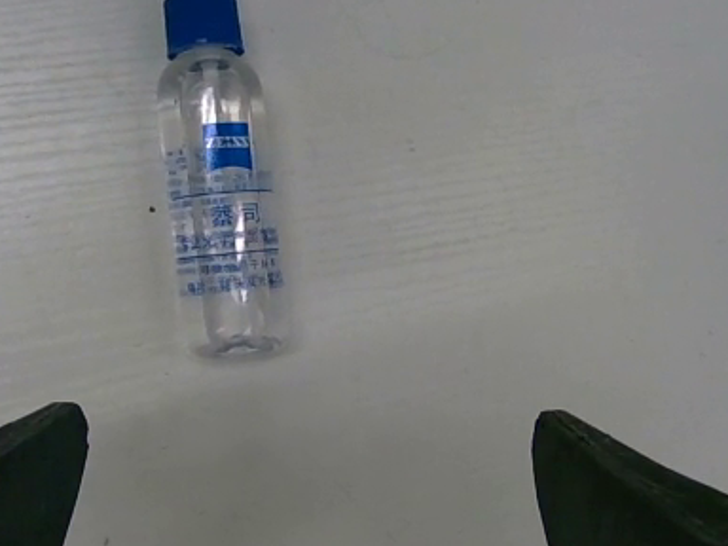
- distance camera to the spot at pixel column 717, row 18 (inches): 12
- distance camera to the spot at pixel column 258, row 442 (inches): 10
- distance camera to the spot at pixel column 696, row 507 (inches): 4
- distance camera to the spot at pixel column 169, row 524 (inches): 9
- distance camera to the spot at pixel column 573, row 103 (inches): 11
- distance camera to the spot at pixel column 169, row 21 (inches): 9
